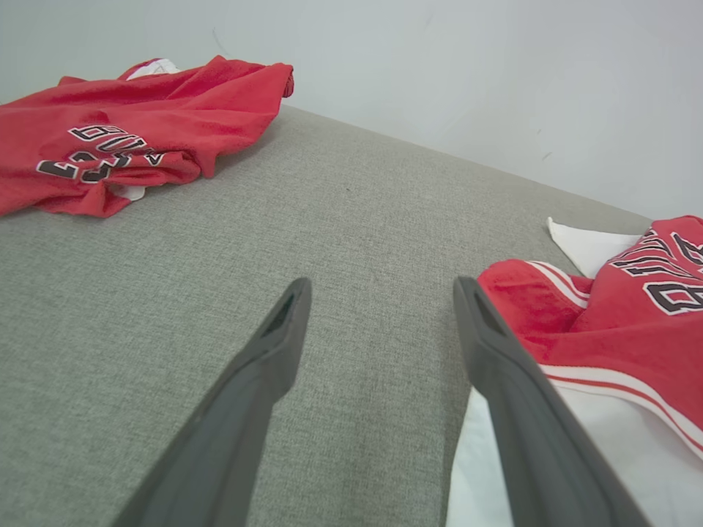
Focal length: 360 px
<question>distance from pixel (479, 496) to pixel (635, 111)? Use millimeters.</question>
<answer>632 millimeters</answer>
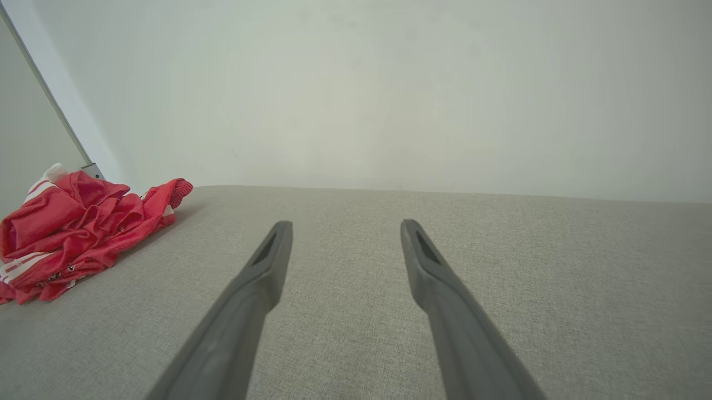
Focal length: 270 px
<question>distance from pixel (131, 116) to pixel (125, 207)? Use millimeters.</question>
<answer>547 millimeters</answer>
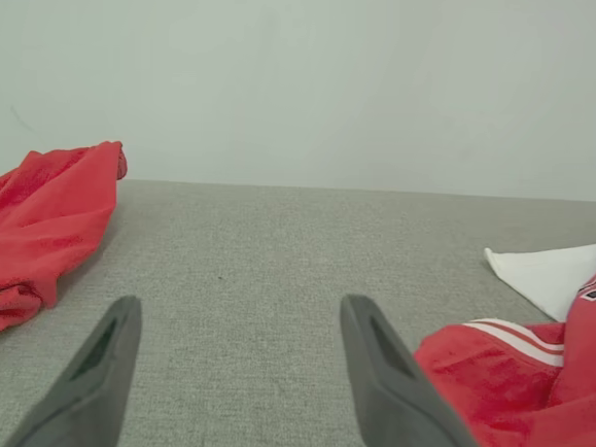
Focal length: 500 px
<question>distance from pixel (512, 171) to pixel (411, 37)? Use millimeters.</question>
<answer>210 millimeters</answer>
